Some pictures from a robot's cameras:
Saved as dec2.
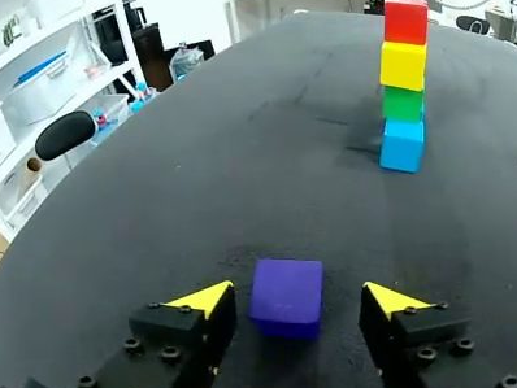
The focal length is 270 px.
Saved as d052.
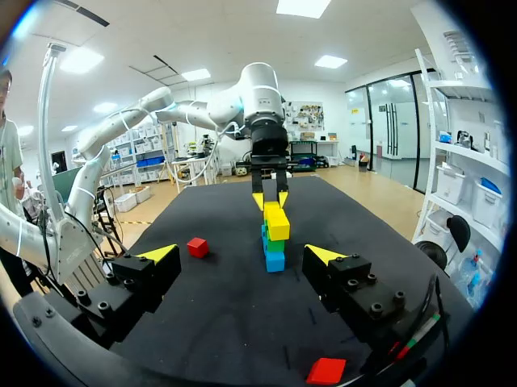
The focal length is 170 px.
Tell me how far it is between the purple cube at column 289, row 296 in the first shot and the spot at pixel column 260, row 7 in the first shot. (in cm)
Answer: About 355.7 centimetres
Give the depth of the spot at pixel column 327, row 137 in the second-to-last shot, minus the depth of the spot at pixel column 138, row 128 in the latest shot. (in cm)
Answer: -367.8 centimetres
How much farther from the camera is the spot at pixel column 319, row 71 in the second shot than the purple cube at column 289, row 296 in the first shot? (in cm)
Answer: 322.3 centimetres
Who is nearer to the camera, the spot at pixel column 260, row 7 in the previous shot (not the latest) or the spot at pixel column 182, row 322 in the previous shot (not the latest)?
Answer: The spot at pixel column 182, row 322 in the previous shot (not the latest)
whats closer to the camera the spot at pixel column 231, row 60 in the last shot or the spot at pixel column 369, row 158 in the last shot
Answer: The spot at pixel column 231, row 60 in the last shot
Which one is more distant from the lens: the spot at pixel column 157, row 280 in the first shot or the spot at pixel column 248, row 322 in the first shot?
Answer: The spot at pixel column 157, row 280 in the first shot
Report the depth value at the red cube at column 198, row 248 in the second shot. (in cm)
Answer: About 31.6 centimetres
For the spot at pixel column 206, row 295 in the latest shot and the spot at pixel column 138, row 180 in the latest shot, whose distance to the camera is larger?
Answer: The spot at pixel column 138, row 180 in the latest shot
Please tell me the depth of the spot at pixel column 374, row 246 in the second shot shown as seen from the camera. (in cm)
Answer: About 27.8 centimetres
